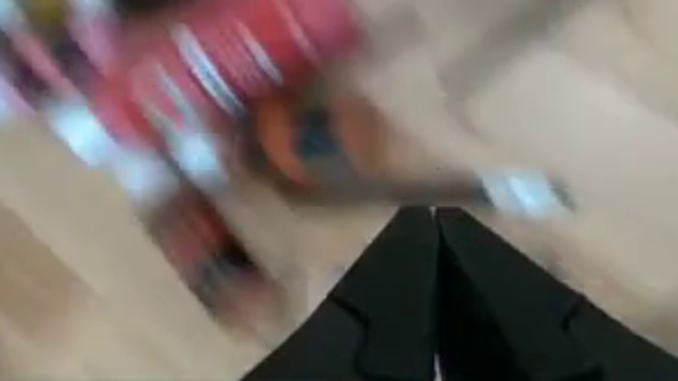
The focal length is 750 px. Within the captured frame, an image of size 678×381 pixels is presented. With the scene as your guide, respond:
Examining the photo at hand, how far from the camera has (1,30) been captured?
1.465 feet

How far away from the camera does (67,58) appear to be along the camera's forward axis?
0.409 metres

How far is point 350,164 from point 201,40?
95mm

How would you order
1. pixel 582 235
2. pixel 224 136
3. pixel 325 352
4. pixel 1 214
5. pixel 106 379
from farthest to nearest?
pixel 1 214 > pixel 106 379 > pixel 224 136 > pixel 582 235 > pixel 325 352

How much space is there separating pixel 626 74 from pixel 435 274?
0.958ft

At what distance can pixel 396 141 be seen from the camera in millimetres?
373

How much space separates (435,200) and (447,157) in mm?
22

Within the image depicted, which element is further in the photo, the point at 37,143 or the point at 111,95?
the point at 37,143

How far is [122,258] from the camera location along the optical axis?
41.7 centimetres

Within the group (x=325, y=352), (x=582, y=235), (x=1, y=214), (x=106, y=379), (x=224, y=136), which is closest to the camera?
(x=325, y=352)

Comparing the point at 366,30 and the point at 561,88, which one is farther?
the point at 366,30

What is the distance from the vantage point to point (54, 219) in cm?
43.4

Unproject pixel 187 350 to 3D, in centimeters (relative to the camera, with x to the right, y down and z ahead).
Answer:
(-7.8, 8.1, 39.9)

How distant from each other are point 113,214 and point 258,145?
0.361 ft

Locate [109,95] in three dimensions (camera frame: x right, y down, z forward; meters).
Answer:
(-0.115, -0.048, 0.376)

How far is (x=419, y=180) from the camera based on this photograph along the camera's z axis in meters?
0.368

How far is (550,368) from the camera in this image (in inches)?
2.48

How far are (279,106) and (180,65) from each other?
0.172 ft

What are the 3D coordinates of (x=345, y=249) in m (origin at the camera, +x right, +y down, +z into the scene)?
(0.004, 0.028, 0.376)

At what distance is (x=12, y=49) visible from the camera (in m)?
0.417

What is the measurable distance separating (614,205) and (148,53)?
235mm

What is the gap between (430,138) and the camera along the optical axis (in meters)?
0.368

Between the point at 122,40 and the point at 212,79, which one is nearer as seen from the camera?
the point at 212,79
